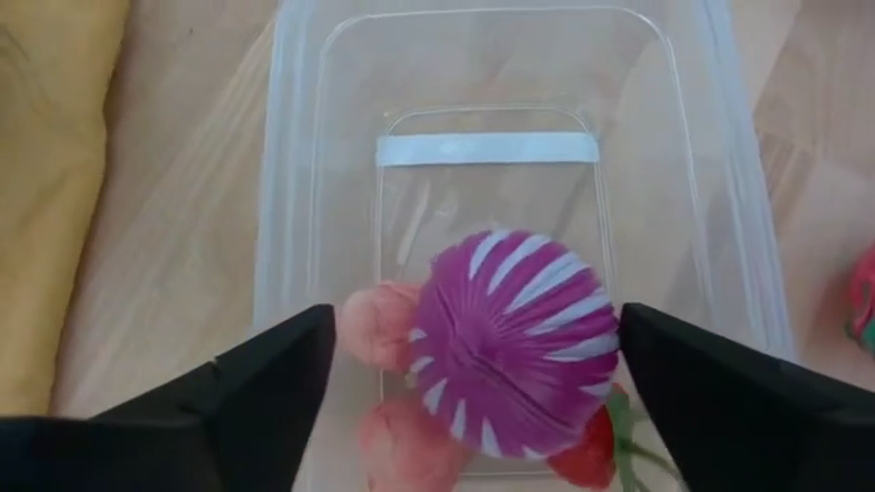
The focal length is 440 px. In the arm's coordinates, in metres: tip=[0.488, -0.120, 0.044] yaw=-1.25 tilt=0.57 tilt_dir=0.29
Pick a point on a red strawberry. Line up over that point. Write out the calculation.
Red strawberry: pixel (592, 458)
Spot straight below the gripper: (482, 327)
Offset right in the image ≈ 0.028 m
Offset up in the image ≈ -0.033 m
Image right, in the arm's axes = (cos(yaw), sin(yaw)) = (cos(-1.25), sin(-1.25)) = (0.315, -0.949)
Image up, in the arm's axes = (-sin(yaw), cos(yaw)) = (0.949, 0.315)
Move = offset right × image right + offset up × image up = 0.028 × (0.315, -0.949) + (-0.033) × (0.949, 0.315) = (-0.022, -0.037) m
Target = tip + move = (0.488, -0.120) + (-0.022, -0.037) = (0.466, -0.157) m
Length of the move = √((-0.022)² + (-0.037)²) = 0.043 m
Already lined up (within 0.02 m)? 0.043 ≥ 0.02, so no
